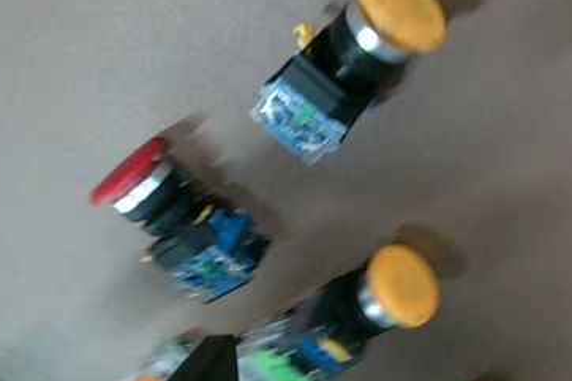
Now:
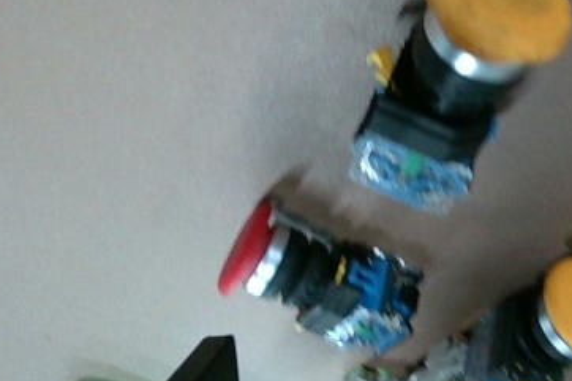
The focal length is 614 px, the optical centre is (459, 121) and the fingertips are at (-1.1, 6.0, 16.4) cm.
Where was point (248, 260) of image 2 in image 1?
[126, 182]
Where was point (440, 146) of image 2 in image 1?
[330, 102]
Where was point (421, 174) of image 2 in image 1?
[307, 124]
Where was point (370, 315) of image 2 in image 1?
[219, 255]
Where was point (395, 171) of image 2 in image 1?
[288, 117]
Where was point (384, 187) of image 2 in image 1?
[274, 129]
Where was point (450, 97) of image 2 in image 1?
[349, 66]
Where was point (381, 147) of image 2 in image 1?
[285, 94]
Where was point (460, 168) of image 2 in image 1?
[339, 126]
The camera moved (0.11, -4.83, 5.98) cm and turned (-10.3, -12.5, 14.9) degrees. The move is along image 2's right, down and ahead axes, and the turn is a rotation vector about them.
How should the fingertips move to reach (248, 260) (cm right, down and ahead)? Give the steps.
Same point in image 1: (126, 182)
Lens distortion: small
With the camera's turn undone = (126, 182) rotated by (10.3, 12.5, -14.9) degrees = (295, 131)
Shift in y = 131 - 260 = -129 px
Pixels from centre = 131 - 121 = 10 px
Depth = (focal length * move down - pixels from centre * move ahead) / shift = (614 * (-4.83) - 10 * 5.98) / (-129) = (-2965.62 - 59.8) / (-129) = -3025.42 / (-129) = 23.5 cm
Right of the camera = (x - centre x) * depth / focal length = (248 - 459) * 23.5 / 614 = -8.1 cm
Down from the camera = (y - centre y) * depth / focal length = (260 - 121) * 23.5 / 614 = 5.3 cm
From the fingertips = (right, down, depth) - fingertips = (-8.1, 5.3, 23.5) - (-1.1, 6.0, 16.4) = (-7.0, -0.7, 7.1) cm
Would closing now pinch that exact spot? no
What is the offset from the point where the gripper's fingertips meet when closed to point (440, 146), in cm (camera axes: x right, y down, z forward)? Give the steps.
Same point in image 1: (330, 102)
Lens distortion: small
With the camera's turn undone = (330, 102) rotated by (10.3, 12.5, -14.9) degrees = (449, 9)
Shift in y = 9 - 146 = -137 px
Pixels from centre = 9 - 121 = -112 px
Depth = (focal length * move down - pixels from centre * move ahead) / shift = (614 * (-4.83) - (-112) * 5.98) / (-137) = (-2965.62 - (-669.76)) / (-137) = -2295.86 / (-137) = 16.8 cm
Right of the camera = (x - centre x) * depth / focal length = (440 - 459) * 16.8 / 614 = -0.5 cm
Down from the camera = (y - centre y) * depth / focal length = (146 - 121) * 16.8 / 614 = 0.7 cm
From the fingertips = (right, down, depth) - fingertips = (-0.5, 0.7, 16.8) - (-1.1, 6.0, 16.4) = (0.6, -5.3, 0.4) cm
Would closing now pinch that exact spot? no
